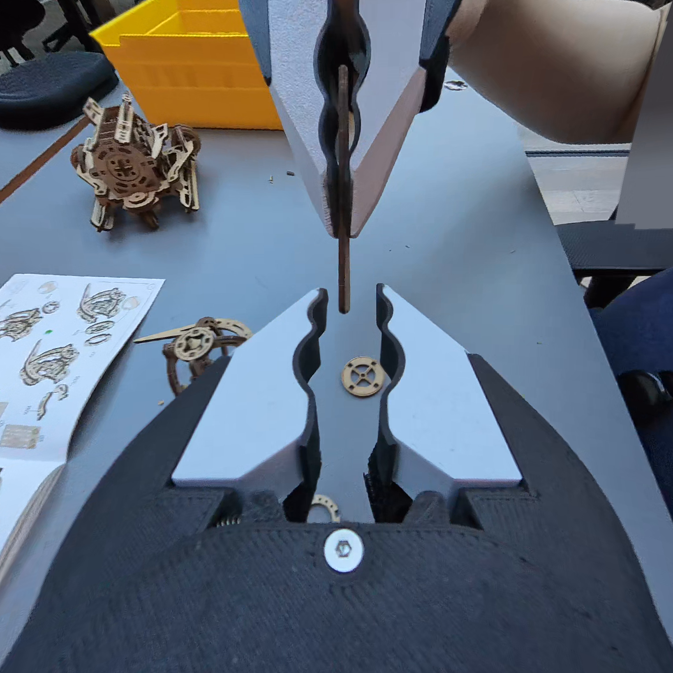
Can you tell me which is farther away, the surface at (210, 263) or the surface at (658, 490)?
The surface at (210, 263) is more distant.
Can you tell me which is farther away, the surface at (398, 81) or the surface at (199, 50)?
The surface at (199, 50) is more distant.
Can you tell me which is farther away, the surface at (627, 265) or the surface at (358, 438)?
The surface at (627, 265) is more distant.
Depth to the surface at (498, 193), please. Give it in m. A rough figure will do.
0.33 meters, roughly.
